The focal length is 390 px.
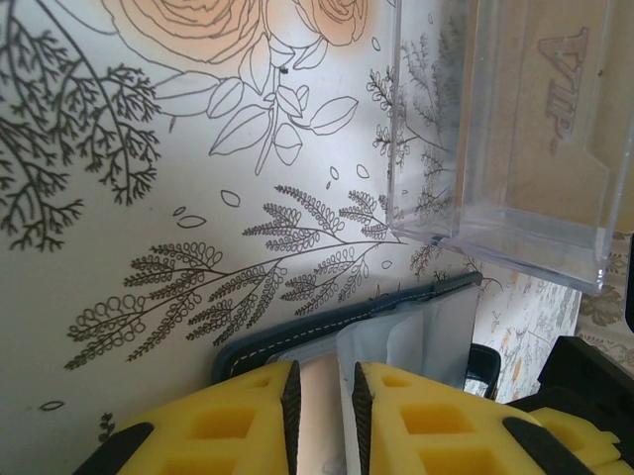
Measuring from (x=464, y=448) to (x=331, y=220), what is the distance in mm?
68

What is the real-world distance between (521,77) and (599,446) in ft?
0.363

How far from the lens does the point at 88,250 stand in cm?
6.5

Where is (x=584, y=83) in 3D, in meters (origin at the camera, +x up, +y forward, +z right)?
(0.042, 0.104, 0.072)

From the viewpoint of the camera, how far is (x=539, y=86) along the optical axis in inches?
4.48

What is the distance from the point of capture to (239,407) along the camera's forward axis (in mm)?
69

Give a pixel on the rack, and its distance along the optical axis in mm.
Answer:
[426, 147], 144 mm

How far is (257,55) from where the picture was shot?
3.26 inches

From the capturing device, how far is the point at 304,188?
0.101m

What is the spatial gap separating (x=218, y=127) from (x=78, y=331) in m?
0.046

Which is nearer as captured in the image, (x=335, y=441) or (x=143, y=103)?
(x=143, y=103)

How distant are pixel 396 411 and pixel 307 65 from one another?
7.9 cm

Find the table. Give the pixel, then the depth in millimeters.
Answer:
(148, 199), 71 millimeters

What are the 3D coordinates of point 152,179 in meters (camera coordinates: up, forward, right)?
(0.011, 0.071, -0.031)

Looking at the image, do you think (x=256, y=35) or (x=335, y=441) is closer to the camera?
(x=256, y=35)

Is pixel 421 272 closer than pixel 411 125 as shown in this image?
No

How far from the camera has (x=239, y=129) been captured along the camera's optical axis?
83 mm

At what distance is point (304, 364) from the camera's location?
105mm

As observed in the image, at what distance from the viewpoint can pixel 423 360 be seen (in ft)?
0.505
